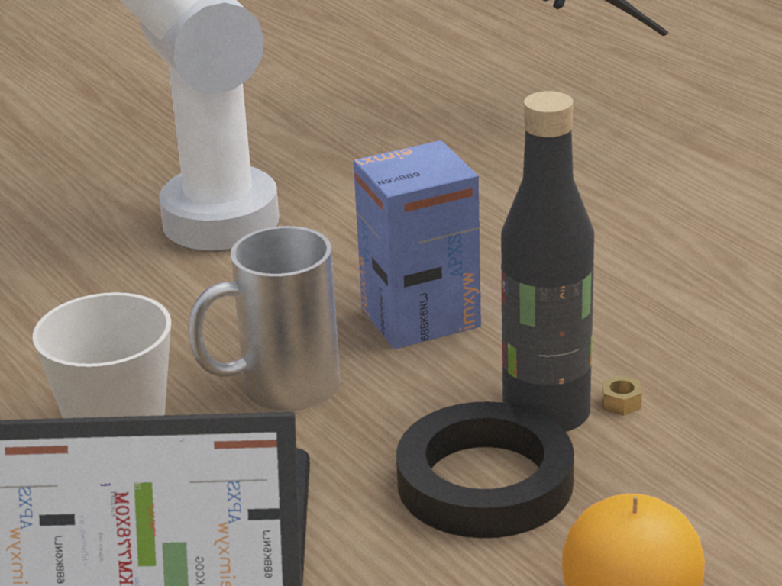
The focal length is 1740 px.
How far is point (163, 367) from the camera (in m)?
1.152
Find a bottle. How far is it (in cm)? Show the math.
Location: (547, 273)
Edge pixels: (544, 414), (550, 91)
Size in pixels = √((550 - 544)² + (414 - 91)²) = 323 px
Actual size ≈ 22.0 cm
Distance from the camera = focal length × actual size / size in pixels = 1740 × 22.0 / 323 = 118.5 cm
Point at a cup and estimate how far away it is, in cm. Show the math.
Location: (103, 341)
Edge pixels: (39, 357), (168, 353)
Size in pixels = √((168 - 39)² + (357 - 353)²) = 129 px
Actual size ≈ 8.3 cm
Distance from the camera = focal length × actual size / size in pixels = 1740 × 8.3 / 129 = 112.0 cm
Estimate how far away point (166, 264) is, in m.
1.385
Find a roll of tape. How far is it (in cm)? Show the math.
Location: (489, 503)
Edge pixels: (397, 470), (573, 470)
Size in pixels = 573 - 397 = 176 px
Actual size ≈ 11.1 cm
Distance from the camera = focal length × actual size / size in pixels = 1740 × 11.1 / 176 = 109.7 cm
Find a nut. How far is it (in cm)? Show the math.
Location: (622, 395)
Edge pixels: (602, 395), (641, 395)
Size in pixels = 641 - 602 = 39 px
Actual size ≈ 2.7 cm
Distance from the camera = focal length × actual size / size in pixels = 1740 × 2.7 / 39 = 120.5 cm
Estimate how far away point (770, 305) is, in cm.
129.6
